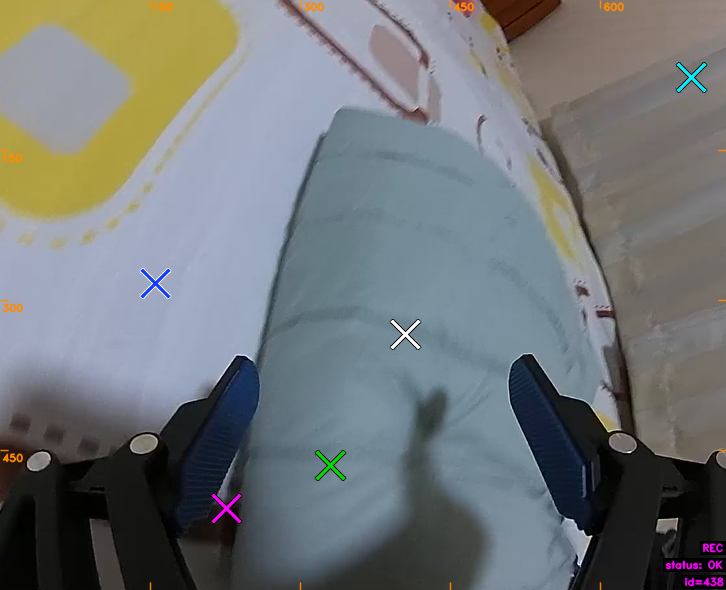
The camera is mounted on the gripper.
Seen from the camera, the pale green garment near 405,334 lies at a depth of 6in.
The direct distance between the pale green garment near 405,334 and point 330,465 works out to 2in.
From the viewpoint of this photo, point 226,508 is 5in away.
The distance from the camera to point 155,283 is 6in.
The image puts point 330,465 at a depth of 5in.
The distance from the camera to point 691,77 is 27in.
